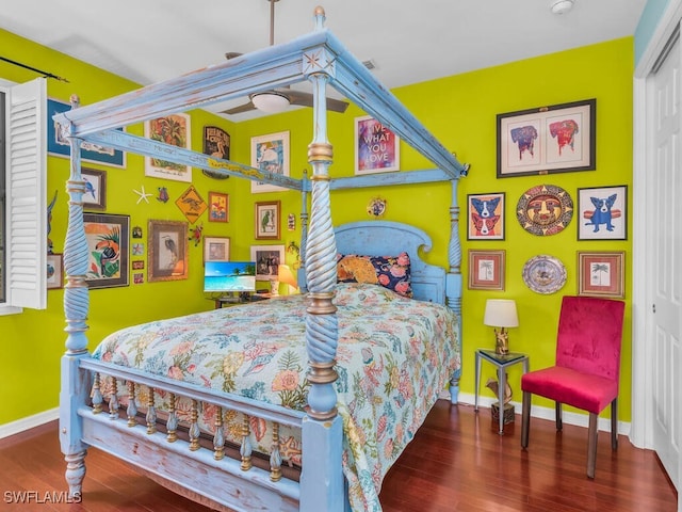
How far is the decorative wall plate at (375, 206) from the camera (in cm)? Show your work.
Edge pixels: (376, 197), (376, 218)
Real size ~ 20.8 cm
Size in pixels = 218 - 197 = 21 px
Focal length ~ 390 px
Distance = focal length * real size / size in pixels = 390 * 20.8 / 21 = 386.3 cm
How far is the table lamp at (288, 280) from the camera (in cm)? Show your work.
Edge pixels: (283, 264), (290, 293)
Real size ~ 32.7 cm
Size in pixels = sqrt((290 - 283)**2 + (293 - 264)**2) = 30 px
Distance = focal length * real size / size in pixels = 390 * 32.7 / 30 = 425.1 cm
